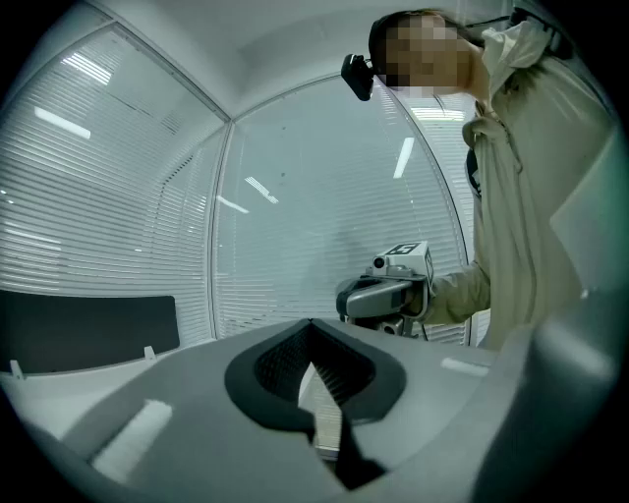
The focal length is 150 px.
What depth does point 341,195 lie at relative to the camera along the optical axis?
0.592 metres

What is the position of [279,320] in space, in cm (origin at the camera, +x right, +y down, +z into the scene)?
(-14.7, 29.8, 58.5)

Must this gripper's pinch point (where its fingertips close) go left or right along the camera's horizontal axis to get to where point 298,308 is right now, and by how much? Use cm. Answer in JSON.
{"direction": "left", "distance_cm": 7.3}

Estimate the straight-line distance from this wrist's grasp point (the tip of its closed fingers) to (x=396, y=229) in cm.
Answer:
51.7

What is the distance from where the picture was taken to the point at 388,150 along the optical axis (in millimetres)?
564

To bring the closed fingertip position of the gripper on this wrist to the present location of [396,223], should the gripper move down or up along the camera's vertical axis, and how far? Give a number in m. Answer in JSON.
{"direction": "up", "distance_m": 0.156}

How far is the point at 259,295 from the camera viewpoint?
2.068 ft

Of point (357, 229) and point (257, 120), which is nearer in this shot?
point (357, 229)

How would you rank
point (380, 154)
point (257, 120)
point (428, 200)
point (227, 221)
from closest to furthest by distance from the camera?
point (428, 200) → point (380, 154) → point (227, 221) → point (257, 120)

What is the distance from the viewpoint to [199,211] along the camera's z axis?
0.733m

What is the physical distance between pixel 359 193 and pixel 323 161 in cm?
24.6

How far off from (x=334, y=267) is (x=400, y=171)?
1.628ft

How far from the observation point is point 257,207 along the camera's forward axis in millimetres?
709

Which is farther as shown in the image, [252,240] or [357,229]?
[252,240]

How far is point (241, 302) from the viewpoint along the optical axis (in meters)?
0.654

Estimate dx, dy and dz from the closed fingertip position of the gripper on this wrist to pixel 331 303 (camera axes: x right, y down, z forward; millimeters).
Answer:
(57, 144, 428)

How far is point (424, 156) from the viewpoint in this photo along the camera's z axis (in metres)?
0.512

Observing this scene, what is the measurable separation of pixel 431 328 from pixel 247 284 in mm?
783

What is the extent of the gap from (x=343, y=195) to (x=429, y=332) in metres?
0.621

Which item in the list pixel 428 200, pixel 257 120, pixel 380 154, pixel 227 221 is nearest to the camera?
pixel 428 200

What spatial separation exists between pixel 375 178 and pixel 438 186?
27.2cm

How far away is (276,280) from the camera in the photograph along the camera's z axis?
0.617 meters

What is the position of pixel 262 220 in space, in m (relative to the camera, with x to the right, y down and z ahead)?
(-0.249, -0.146, 0.687)

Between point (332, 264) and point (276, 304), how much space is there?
0.291 metres

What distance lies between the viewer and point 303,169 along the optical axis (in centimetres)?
67.1

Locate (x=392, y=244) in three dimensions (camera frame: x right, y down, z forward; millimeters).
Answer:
(286, -24, 506)
